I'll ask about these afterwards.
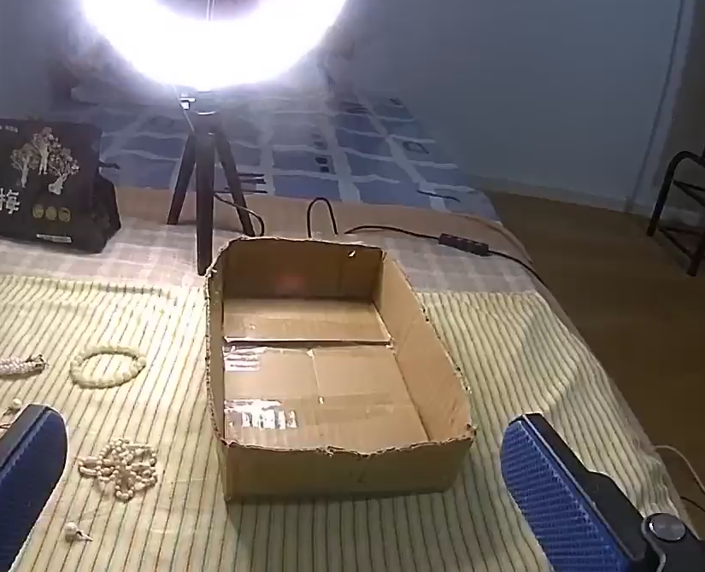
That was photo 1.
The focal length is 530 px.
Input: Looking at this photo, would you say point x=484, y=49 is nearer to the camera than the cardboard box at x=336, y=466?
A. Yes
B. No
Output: B
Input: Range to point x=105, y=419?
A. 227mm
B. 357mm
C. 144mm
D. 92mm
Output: B
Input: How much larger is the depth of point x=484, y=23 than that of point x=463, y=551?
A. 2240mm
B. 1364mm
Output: B
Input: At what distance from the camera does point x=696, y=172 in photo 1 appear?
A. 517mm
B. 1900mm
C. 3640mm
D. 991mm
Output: B
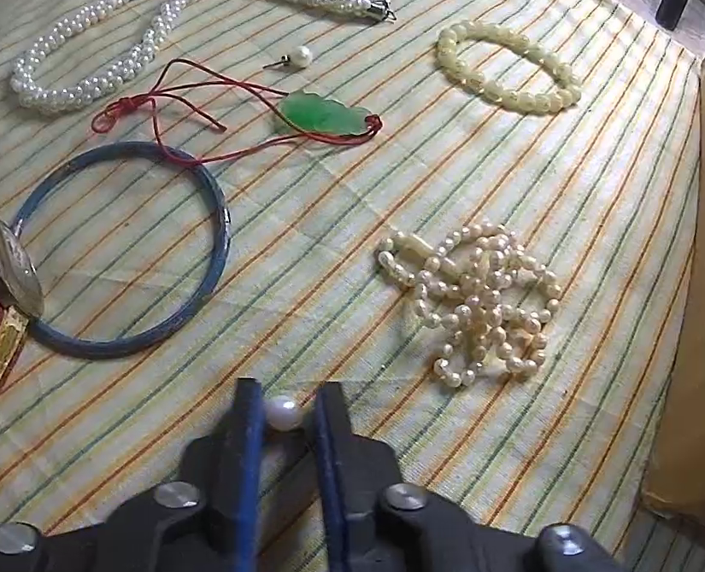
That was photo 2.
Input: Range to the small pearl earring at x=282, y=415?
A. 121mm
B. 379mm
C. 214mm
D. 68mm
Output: A
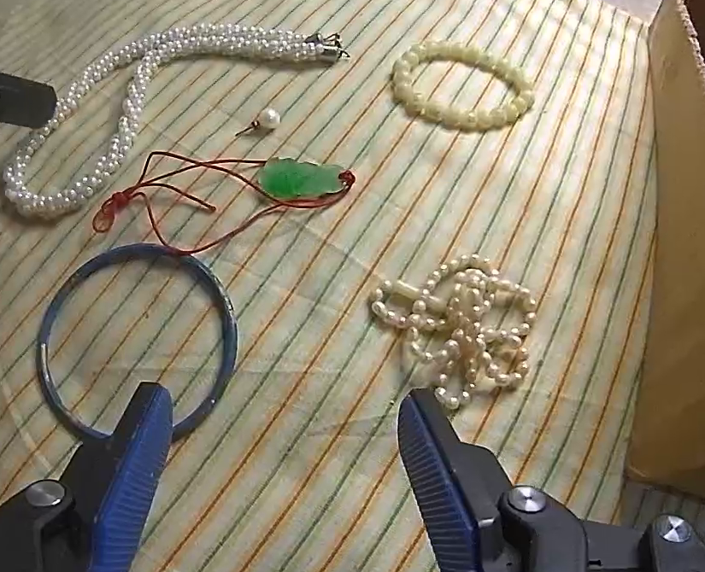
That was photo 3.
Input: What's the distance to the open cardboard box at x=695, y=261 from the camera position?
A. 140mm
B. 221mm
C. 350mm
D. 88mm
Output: A
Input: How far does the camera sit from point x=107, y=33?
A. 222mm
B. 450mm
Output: A
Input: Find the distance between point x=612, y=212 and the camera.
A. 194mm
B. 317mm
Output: A
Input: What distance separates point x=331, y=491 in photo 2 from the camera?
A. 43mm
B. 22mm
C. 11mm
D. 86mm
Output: D
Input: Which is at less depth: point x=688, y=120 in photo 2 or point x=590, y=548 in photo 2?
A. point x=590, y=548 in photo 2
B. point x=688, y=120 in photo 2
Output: A
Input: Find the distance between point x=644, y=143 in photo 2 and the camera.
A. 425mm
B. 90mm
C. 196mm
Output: C
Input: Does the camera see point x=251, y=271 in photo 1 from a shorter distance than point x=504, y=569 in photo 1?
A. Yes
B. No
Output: B
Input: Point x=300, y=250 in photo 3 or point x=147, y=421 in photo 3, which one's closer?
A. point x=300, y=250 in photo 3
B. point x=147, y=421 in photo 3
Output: B
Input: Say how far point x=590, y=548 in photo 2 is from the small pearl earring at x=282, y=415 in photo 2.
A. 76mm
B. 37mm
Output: A
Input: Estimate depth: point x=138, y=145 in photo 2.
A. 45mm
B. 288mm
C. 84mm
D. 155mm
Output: D
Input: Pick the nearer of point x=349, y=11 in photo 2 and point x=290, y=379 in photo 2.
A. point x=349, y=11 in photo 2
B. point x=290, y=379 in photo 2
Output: B
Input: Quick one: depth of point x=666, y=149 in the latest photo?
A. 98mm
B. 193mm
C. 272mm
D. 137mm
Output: B
